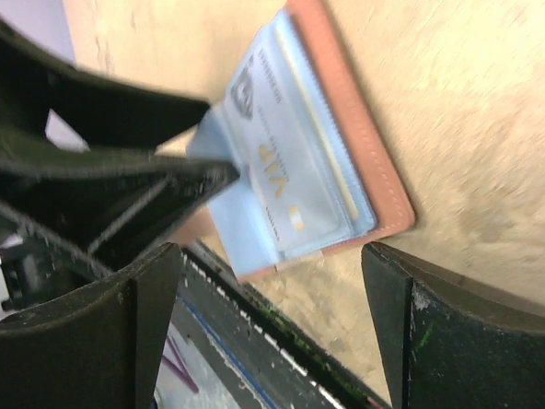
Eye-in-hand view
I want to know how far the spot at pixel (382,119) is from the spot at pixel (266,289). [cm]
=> roughly 14.5 centimeters
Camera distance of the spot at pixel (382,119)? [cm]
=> roughly 12.9 centimeters
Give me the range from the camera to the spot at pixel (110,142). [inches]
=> roughly 8.8 inches
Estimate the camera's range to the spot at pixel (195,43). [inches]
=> roughly 9.2 inches
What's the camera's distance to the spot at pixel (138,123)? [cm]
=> roughly 22.0 centimeters
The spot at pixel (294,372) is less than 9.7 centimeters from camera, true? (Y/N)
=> N
